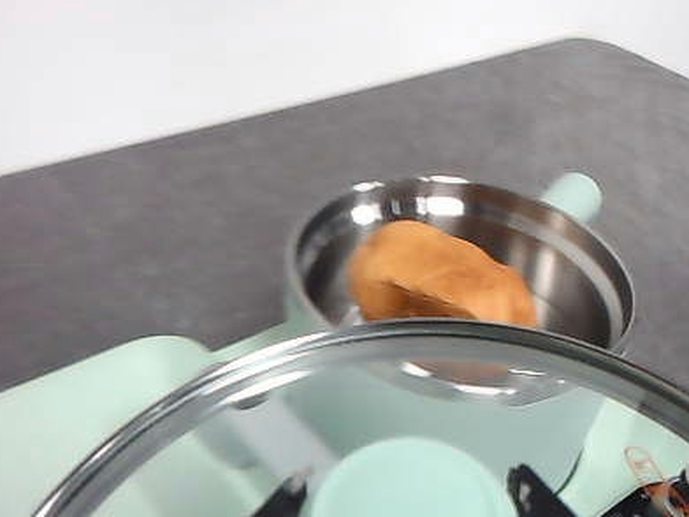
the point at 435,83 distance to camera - 33.7 inches
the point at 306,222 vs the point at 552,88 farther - the point at 552,88
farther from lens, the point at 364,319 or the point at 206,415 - the point at 364,319
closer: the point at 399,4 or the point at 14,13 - the point at 14,13
